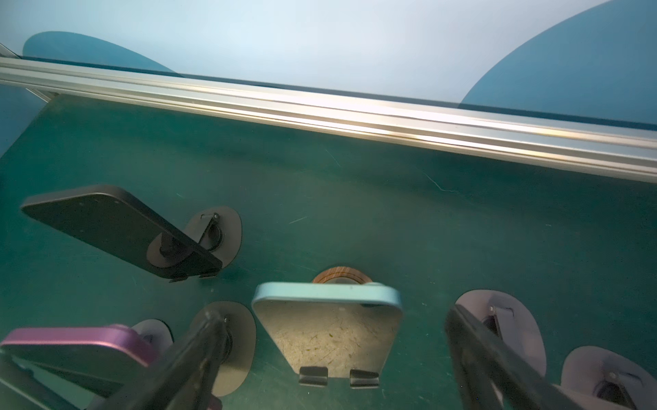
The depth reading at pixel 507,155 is 22.8 centimetres.
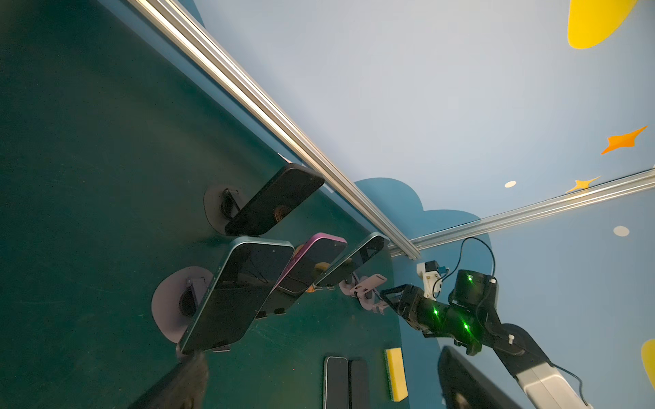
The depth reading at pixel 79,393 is 19.5 centimetres.
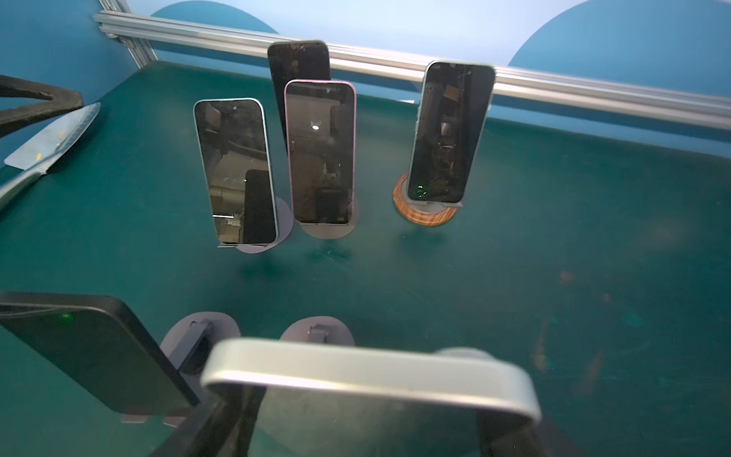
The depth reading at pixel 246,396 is 6.5 centimetres.
